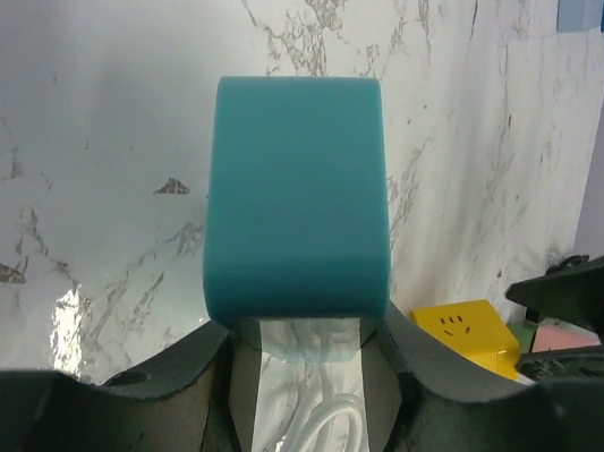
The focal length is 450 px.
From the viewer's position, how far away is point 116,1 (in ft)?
0.485

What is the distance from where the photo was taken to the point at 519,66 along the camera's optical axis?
0.413 metres

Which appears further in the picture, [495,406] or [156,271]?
[156,271]

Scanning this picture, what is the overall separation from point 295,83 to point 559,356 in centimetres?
25.6

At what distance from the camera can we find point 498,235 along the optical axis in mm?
453

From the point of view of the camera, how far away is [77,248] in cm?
15.3

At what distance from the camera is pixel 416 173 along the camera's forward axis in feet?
1.012

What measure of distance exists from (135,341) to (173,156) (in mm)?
74

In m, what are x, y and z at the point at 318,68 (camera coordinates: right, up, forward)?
(0.008, 0.078, 0.221)

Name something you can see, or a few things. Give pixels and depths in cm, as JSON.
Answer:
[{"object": "teal strip", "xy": [295, 236], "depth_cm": 8.6}]

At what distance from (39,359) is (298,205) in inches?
4.65

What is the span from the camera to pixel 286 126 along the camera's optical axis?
9.4 centimetres

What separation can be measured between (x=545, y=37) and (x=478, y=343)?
0.342 metres

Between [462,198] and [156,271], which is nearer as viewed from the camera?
[156,271]

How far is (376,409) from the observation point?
101mm

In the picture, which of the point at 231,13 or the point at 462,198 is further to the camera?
the point at 462,198

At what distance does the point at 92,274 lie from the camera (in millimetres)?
158

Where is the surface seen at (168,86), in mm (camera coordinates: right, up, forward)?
(-49, 51, 166)
